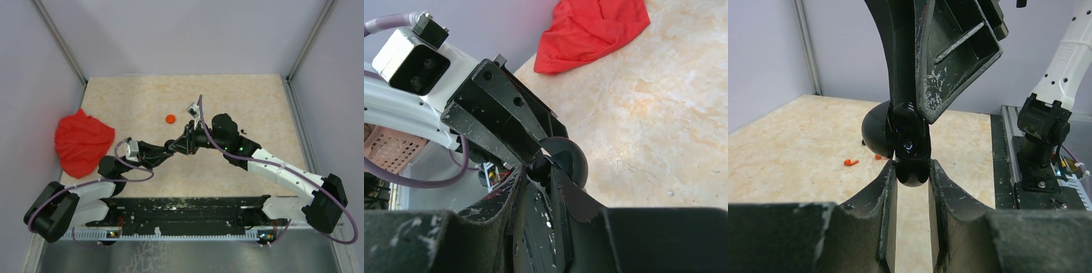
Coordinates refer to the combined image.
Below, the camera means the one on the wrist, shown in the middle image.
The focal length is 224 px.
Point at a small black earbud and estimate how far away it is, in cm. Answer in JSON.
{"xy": [541, 164], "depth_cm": 14.3}
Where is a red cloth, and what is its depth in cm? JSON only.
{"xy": [592, 28], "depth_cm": 50.2}
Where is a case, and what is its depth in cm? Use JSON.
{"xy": [571, 159], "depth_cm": 13.6}
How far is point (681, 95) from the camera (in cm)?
37.2
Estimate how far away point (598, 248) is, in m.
0.048
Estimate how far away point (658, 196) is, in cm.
33.5
